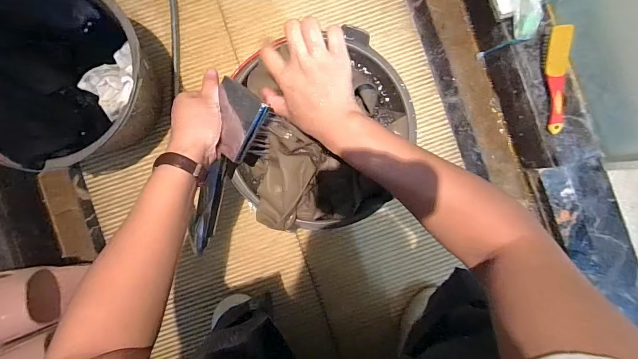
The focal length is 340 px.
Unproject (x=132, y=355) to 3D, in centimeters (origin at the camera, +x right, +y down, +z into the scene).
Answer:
(-15.8, 15.0, 29.3)

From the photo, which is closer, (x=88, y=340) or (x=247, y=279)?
(x=88, y=340)

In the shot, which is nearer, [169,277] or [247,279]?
[169,277]

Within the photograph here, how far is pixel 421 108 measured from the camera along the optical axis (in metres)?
0.657

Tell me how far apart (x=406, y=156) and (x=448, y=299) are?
8.32 inches

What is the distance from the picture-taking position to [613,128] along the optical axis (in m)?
0.517

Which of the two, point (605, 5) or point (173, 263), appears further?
point (605, 5)

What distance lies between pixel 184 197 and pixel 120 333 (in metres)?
0.134

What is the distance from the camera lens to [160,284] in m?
0.334

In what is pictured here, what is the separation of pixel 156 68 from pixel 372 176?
48.7 cm

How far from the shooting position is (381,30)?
0.657 metres

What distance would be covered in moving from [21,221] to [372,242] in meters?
0.603

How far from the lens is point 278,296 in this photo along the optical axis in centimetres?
63.9

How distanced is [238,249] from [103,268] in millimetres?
343

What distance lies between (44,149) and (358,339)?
1.938 feet

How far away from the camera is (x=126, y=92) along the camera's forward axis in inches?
18.53

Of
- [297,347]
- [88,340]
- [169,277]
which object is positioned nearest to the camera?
[88,340]

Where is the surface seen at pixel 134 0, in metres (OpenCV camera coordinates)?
(-0.350, -0.339, 0.652)

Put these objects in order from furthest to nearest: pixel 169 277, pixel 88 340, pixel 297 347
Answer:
1. pixel 297 347
2. pixel 169 277
3. pixel 88 340

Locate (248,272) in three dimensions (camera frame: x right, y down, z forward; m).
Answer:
(-0.131, 0.173, 0.638)

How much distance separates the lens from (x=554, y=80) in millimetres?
543

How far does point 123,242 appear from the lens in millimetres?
319

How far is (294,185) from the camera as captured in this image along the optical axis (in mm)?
441
